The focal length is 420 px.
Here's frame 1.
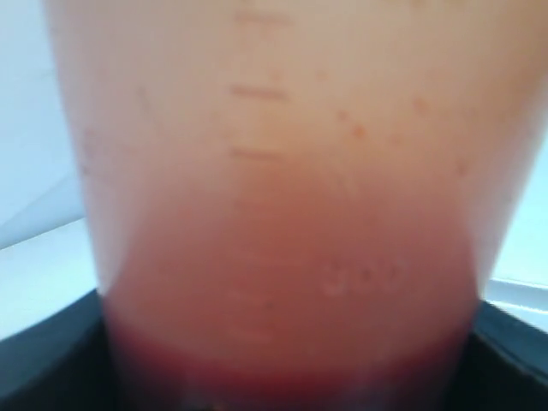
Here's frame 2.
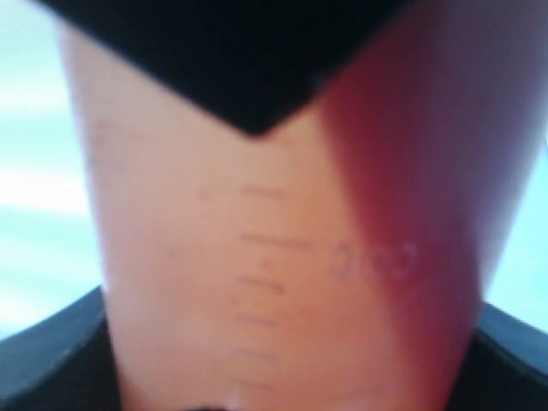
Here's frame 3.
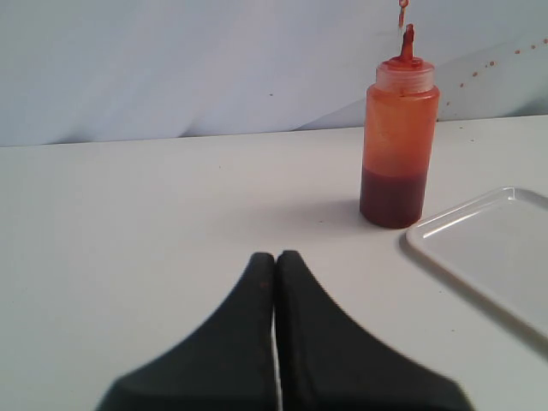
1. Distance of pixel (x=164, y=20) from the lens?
Pixel (x=164, y=20) sits about 596 mm away.
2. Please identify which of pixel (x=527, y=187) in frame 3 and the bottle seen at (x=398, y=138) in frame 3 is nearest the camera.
Pretty sure it's the bottle seen at (x=398, y=138) in frame 3.
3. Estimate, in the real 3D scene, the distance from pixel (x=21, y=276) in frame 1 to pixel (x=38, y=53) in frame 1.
I get 195 mm.
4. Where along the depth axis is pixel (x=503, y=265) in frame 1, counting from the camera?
Looks like 355 mm.
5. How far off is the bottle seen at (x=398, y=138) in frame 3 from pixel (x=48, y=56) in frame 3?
roughly 505 mm
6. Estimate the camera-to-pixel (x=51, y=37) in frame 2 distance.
Close to 419 mm.
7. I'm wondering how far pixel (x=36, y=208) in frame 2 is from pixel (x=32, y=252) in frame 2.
54 mm or so.
